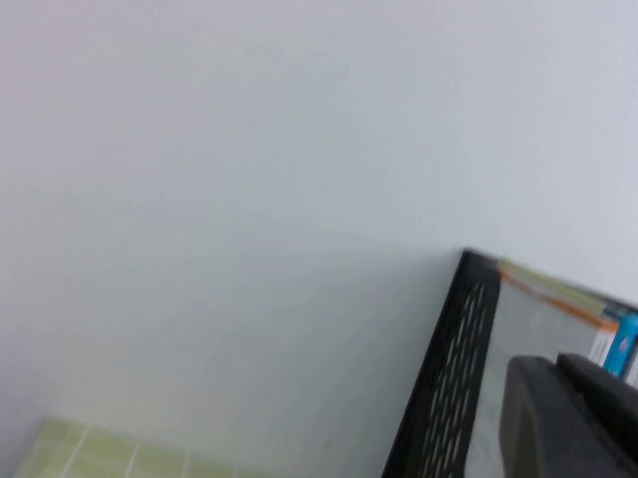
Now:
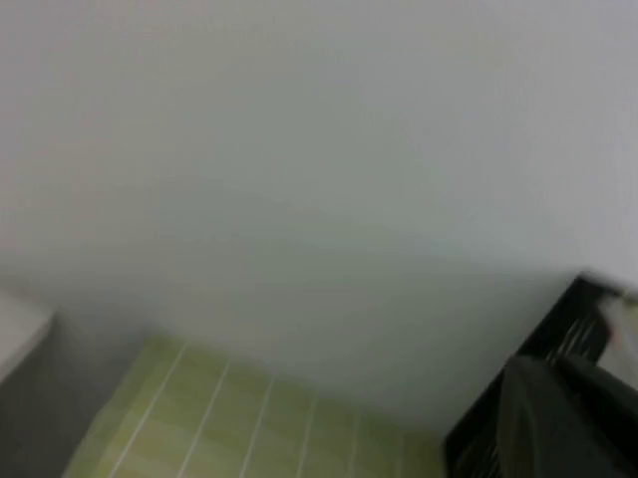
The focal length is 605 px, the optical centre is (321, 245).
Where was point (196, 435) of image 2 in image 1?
[133, 441]
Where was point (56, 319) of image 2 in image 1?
out of view
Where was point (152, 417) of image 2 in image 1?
[79, 430]
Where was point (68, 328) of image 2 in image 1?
out of view
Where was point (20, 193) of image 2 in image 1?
out of view
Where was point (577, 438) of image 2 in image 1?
on the gripper
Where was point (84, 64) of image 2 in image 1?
out of view
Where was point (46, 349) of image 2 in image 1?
out of view
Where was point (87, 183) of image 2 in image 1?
out of view
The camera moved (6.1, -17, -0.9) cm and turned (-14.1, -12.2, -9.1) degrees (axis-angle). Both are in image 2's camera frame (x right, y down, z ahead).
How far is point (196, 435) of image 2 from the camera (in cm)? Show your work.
Match in image 1: (133, 441)
Lens distortion: small
Without the rotation = (133, 441) rotated by (14.1, 12.2, 9.1) degrees = (258, 262)
Shift in y = 262 − 435 = -173 px
Pixels from centre = 262 − 245 = 17 px
Depth = (focal length × move down − pixels from centre × move ahead) / shift = (605 × (-17) − 17 × (-0.9)) / (-173) = (-10285 − (-15.3)) / (-173) = -10269.7 / (-173) = 59.4 cm
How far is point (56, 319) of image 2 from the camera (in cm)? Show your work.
Match in image 1: out of view, so can't triangulate
Estimated depth ≈ 71.4 cm
